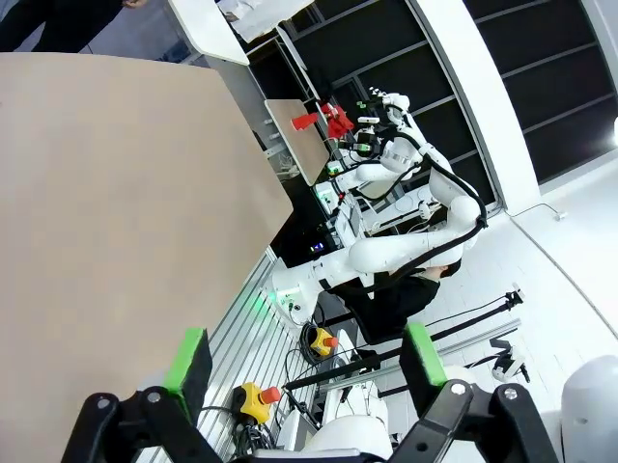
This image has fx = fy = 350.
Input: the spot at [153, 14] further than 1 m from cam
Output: Yes
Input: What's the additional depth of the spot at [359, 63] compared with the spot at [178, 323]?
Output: 2.68 m
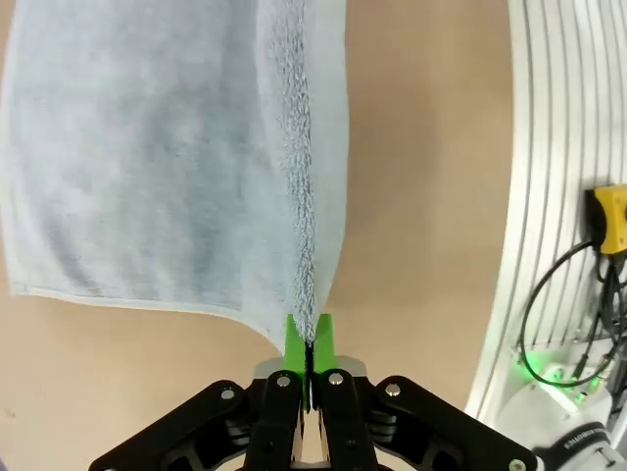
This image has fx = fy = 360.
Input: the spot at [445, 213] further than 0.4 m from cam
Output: No
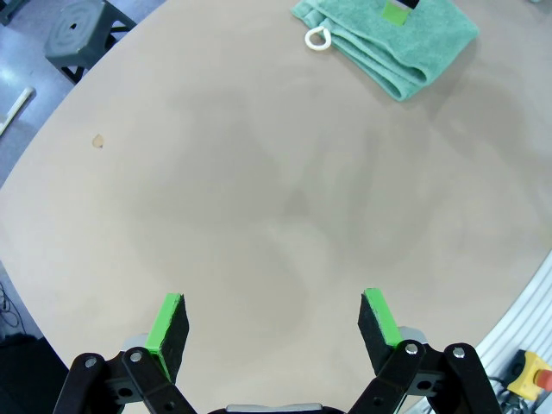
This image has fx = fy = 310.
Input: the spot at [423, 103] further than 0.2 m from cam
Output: Yes
